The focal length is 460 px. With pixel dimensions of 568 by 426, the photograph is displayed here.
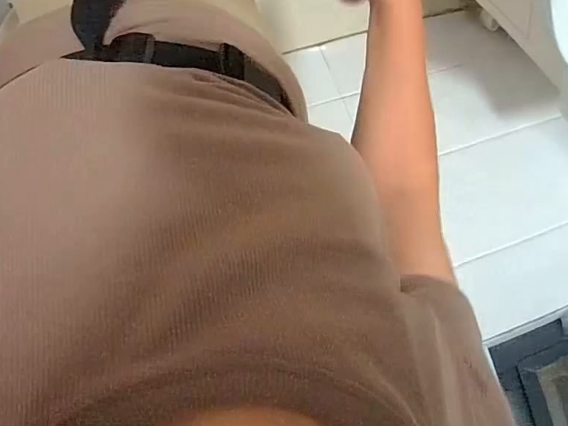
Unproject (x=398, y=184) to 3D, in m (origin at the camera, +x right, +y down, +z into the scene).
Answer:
(0.098, -0.024, 0.383)

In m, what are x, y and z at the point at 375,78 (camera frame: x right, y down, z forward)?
(0.087, -0.124, 0.406)

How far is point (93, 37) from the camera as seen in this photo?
26.8 centimetres

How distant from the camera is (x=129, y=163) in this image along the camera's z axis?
181mm

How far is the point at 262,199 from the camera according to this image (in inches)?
8.02

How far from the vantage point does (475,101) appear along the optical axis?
1.174 meters

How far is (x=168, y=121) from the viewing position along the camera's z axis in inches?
7.91

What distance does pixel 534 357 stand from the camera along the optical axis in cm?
85.4

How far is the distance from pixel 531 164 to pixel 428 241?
83.3cm

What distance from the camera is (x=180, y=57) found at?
27.4 cm

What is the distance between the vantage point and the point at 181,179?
18.6 cm

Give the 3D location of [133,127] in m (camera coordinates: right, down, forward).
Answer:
(-0.066, -0.037, 0.191)

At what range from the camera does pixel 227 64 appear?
11.05 inches
